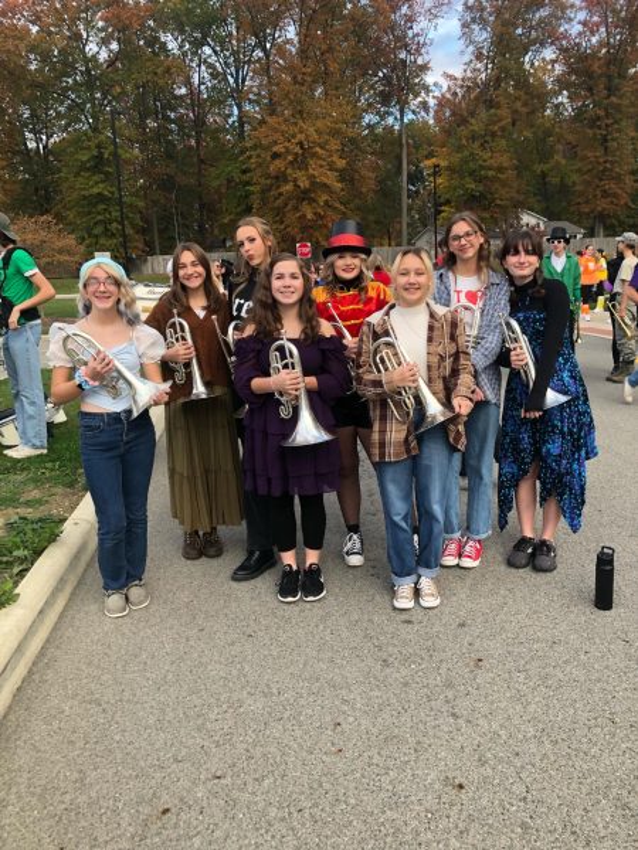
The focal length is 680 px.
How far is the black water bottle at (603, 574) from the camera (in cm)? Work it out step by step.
Opposite edges: (605, 545), (603, 611)
True size ≈ 34.5 cm
Apparent size = √((605 - 603)² + (611 - 545)²) = 66 px
Depth = focal length · true size / apparent size = 680 · 34.5 / 66 = 355.5 cm
